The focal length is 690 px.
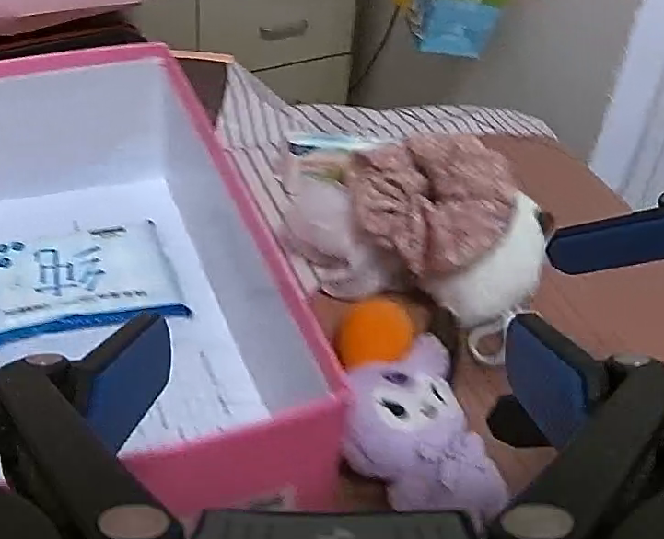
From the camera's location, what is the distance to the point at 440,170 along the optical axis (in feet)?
1.268

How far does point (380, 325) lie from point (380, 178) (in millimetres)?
89

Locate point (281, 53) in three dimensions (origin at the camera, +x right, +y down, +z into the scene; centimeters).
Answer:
(-10.2, -43.2, 133.1)

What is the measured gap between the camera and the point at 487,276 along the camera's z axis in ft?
1.284

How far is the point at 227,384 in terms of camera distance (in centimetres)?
36.5

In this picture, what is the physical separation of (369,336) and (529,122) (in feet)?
1.159

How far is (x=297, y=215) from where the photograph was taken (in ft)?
1.418

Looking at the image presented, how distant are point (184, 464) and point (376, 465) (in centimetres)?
11.3

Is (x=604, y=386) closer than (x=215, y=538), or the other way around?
(x=215, y=538)

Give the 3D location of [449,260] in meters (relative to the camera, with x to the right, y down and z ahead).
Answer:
(0.065, -0.004, 0.375)

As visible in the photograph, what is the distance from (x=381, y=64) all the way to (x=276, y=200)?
38.44 inches

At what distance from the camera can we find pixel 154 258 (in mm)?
408

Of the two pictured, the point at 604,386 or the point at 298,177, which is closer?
the point at 604,386

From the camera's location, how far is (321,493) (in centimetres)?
28.3

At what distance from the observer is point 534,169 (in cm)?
56.7

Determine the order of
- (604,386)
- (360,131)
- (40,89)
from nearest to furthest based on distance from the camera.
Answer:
(604,386)
(40,89)
(360,131)

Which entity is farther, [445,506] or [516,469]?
[516,469]

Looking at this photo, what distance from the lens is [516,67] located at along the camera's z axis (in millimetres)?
983

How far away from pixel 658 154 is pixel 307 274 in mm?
735

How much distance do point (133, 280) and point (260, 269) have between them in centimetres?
11.2

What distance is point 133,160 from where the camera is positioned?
18.31 inches

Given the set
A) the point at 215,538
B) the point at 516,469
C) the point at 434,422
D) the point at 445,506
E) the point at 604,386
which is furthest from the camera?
the point at 516,469

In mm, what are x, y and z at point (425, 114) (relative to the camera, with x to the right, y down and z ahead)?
(88, -145, 632)
